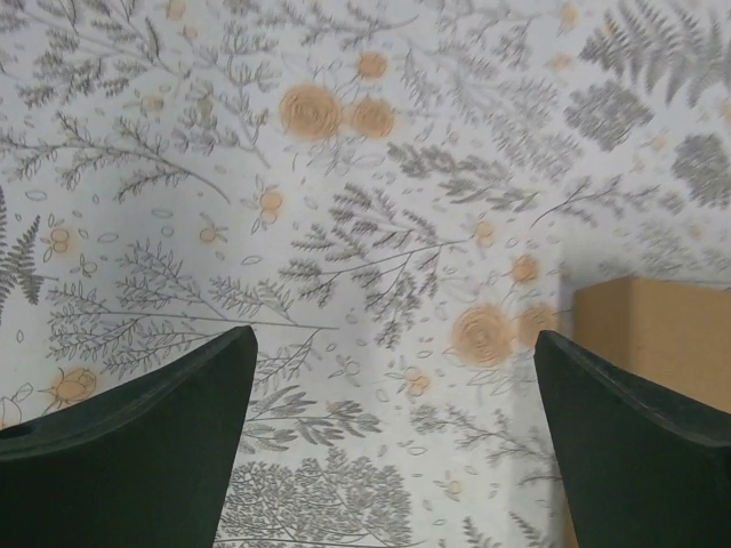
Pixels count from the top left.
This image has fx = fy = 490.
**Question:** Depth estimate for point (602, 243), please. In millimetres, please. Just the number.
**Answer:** 334

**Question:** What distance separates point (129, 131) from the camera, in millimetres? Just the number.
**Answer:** 305

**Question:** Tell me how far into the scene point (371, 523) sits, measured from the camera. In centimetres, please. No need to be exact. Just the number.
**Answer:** 28

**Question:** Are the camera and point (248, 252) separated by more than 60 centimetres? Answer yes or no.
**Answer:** No

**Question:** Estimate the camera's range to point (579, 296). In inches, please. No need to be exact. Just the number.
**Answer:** 12

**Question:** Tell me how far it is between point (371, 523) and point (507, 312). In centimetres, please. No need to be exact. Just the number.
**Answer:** 15

